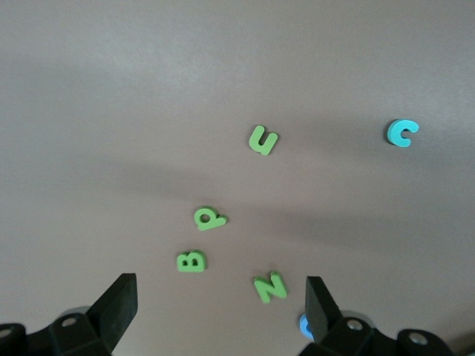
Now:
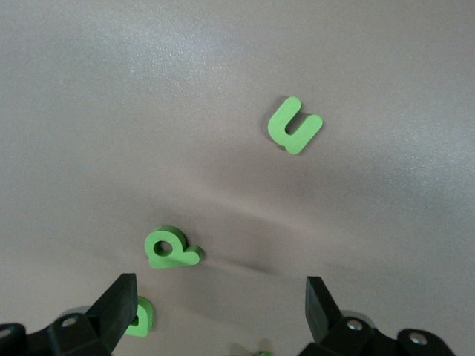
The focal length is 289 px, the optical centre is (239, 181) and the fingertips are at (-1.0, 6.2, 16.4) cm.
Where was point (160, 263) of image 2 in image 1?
[205, 227]
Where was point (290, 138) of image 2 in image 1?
[262, 147]
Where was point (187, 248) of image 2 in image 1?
[218, 216]
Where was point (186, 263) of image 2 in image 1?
[219, 224]
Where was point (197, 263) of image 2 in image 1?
[225, 223]
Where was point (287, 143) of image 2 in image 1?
[261, 150]
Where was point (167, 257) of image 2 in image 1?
[208, 223]
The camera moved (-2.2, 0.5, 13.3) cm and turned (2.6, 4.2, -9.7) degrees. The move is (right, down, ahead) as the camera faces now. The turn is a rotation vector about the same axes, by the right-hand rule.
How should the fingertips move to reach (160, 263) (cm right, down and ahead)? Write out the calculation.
Match in image 1: (205, 227)
Lens distortion: small
Without the rotation = (205, 227) rotated by (-2.6, -4.2, 9.7) degrees = (174, 233)
Disparity in y = 233 − 263 = -30 px
Pixels from centre = 233 − 181 = 52 px
Depth = (focal length × move down − pixels from centre × move ahead) ÷ disparity = (289 × 0.5 − 52 × 13.3) ÷ (-30) = (144.5 − 691.6) ÷ (-30) = -547.1 ÷ (-30) = 18.2 cm
Right of the camera = (x − centre x) × depth ÷ focal length = (160 − 239) × 18.2 ÷ 289 = -5.0 cm
Down from the camera = (y − centre y) × depth ÷ focal length = (263 − 181) × 18.2 ÷ 289 = 5.2 cm
From the fingertips = (right, down, depth) − fingertips = (-5.0, 5.2, 18.2) − (-1.0, 6.2, 16.4) = (-4.0, -1.0, 1.8) cm
Between the fingers? no
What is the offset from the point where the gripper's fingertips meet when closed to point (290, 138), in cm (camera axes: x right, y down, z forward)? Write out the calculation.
Match in image 1: (262, 147)
Lens distortion: small
Without the rotation = (262, 147) rotated by (-2.6, -4.2, 9.7) degrees = (245, 163)
Disparity in x = 245 − 290 = -45 px
Pixels from centre = 245 − 239 = 6 px
Depth = (focal length × move right − pixels from centre × move ahead) ÷ disparity = (289 × (-2.2) − 6 × 13.3) ÷ (-45) = (-635.8 − 79.8) ÷ (-45) = -715.6 ÷ (-45) = 15.9 cm
Right of the camera = (x − centre x) × depth ÷ focal length = (290 − 239) × 15.9 ÷ 289 = 2.8 cm
Down from the camera = (y − centre y) × depth ÷ focal length = (138 − 181) × 15.9 ÷ 289 = -2.4 cm
From the fingertips = (right, down, depth) − fingertips = (2.8, -2.4, 15.9) − (-1.0, 6.2, 16.4) = (3.8, -8.6, -0.5) cm
Between the fingers? no
